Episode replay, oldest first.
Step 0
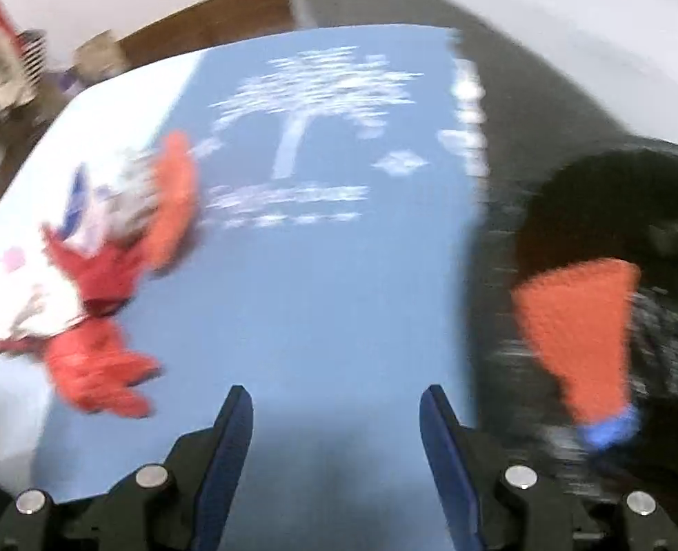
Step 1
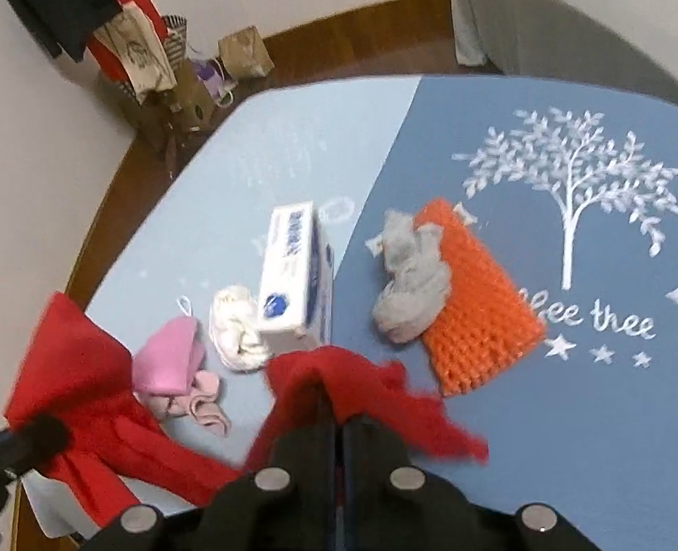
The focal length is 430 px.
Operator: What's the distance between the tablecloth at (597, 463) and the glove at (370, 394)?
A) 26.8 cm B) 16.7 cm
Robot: B
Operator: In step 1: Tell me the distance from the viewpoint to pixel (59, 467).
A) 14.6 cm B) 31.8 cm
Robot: A
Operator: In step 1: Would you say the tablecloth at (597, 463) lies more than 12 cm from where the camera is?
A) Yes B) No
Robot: A
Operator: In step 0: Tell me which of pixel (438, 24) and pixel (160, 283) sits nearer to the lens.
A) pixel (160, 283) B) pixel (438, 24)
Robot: A
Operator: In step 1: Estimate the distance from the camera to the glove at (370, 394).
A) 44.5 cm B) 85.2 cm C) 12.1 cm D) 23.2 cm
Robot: C
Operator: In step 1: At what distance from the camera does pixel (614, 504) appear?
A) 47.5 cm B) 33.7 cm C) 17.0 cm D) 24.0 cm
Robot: C
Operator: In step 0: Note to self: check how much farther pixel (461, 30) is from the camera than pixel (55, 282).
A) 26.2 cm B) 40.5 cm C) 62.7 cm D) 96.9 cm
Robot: B
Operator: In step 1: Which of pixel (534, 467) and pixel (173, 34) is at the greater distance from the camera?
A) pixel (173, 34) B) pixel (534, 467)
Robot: A
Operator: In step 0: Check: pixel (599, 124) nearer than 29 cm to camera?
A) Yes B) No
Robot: B
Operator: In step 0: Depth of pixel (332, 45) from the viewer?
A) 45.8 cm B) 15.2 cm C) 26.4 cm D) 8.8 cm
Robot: A
